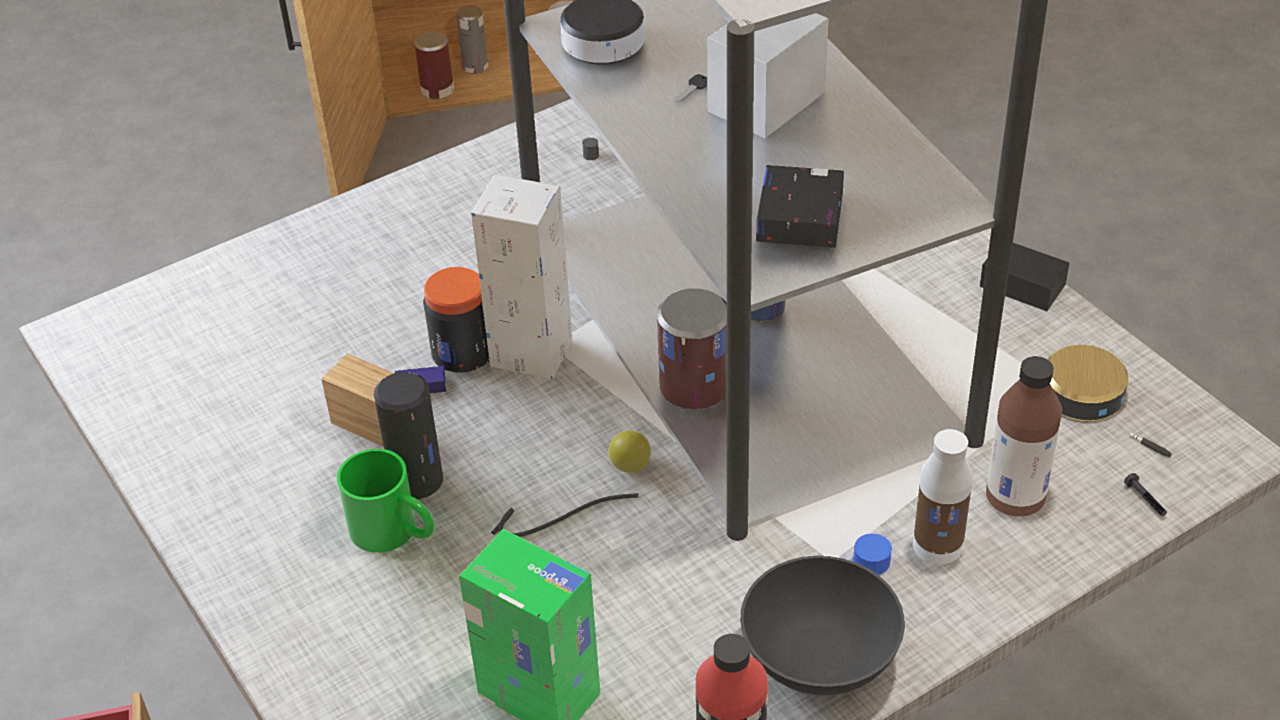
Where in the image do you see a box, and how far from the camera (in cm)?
[531,630], 148.1 cm

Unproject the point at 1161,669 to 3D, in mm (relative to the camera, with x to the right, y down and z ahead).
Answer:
(737, 437, 2529)

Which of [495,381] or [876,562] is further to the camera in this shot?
[495,381]

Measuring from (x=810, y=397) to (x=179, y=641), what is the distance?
3.942 ft

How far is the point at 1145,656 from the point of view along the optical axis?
2546 mm

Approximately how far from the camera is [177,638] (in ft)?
8.618

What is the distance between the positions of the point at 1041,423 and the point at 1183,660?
3.387 ft

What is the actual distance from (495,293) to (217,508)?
13.90 inches

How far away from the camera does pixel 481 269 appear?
1.825 meters

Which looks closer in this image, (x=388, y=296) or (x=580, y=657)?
(x=580, y=657)

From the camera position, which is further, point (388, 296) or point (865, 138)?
point (388, 296)

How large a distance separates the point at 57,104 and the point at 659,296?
6.788 feet

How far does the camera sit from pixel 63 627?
2649 mm

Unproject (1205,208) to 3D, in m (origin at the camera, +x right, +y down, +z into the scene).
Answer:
(1.029, -0.276, 3.257)

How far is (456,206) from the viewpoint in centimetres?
212.3

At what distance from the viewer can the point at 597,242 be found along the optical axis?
6.738 ft

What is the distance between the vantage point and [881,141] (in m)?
1.704

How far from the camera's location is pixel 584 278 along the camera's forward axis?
2009 millimetres
